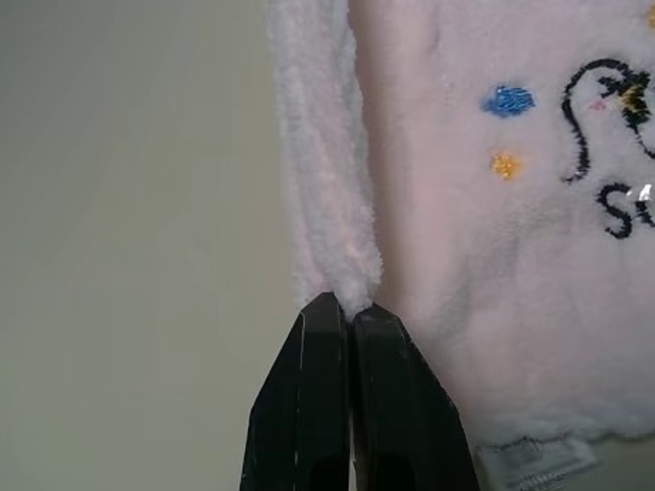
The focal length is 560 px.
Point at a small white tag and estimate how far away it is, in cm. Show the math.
Position in the image: (528, 467)
Endpoints: (487, 474), (595, 455)
Apparent span = sqrt((595 - 487)^2 + (474 - 455)^2) = 110 px
Physical span ≈ 2.5 cm
Depth = focal length * physical span / apparent span = 560 * 2.5 / 110 = 12.7 cm
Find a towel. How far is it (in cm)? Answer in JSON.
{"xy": [512, 107], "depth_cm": 12.8}
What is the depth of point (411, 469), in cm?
7.7
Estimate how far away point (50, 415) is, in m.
0.16
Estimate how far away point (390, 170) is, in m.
0.14
